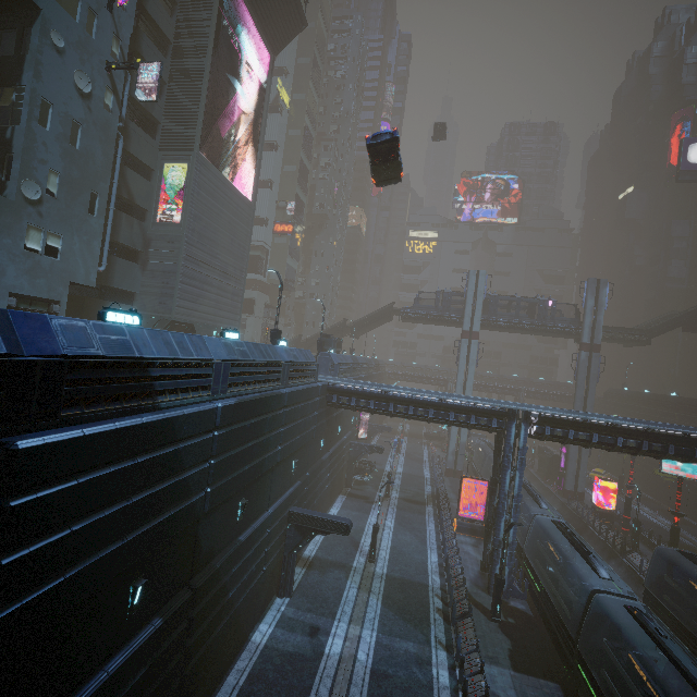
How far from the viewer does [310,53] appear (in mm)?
57281

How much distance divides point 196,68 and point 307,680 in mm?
37174

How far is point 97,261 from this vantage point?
20.2 metres

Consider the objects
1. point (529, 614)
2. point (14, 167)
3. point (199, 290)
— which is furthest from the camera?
point (199, 290)

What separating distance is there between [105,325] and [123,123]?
19824 mm

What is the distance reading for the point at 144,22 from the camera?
928 inches

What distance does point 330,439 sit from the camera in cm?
2897

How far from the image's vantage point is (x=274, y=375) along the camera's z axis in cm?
1673

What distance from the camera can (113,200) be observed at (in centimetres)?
2092

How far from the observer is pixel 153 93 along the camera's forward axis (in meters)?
24.4

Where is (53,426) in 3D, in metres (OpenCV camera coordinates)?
(-5.64, 1.49, 6.68)

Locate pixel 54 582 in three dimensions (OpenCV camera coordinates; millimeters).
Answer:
(-5596, 4454, 6645)

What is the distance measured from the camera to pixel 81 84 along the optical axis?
1812 cm

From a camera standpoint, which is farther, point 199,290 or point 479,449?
point 479,449

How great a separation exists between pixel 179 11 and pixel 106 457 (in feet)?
110

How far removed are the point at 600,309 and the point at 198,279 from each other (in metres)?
45.1

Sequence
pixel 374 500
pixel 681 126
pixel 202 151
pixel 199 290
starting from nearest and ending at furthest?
1. pixel 199 290
2. pixel 374 500
3. pixel 202 151
4. pixel 681 126

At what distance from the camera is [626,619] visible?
50.4 ft

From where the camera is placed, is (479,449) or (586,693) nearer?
(586,693)

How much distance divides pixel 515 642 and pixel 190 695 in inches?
637

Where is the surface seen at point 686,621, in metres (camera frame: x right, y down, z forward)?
(19.35, 15.61, 19.94)

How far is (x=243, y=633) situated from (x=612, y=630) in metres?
16.0

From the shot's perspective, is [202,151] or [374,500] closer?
[374,500]
